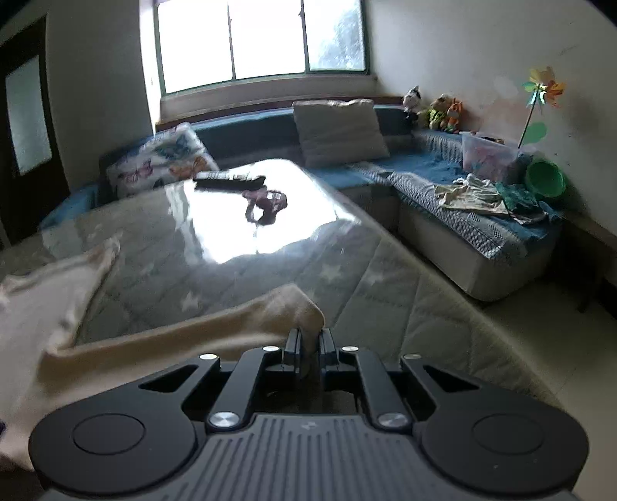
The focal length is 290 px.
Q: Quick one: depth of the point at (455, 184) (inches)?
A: The camera is 50.7 in from the point at (455, 184).
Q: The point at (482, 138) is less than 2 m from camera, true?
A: yes
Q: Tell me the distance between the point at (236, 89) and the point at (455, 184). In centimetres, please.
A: 197.8 cm or so.
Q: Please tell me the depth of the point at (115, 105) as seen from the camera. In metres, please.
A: It's roughly 1.387 m from the lens.
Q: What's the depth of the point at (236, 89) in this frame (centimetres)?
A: Approximately 211.8 cm.
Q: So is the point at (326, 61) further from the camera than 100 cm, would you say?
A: yes
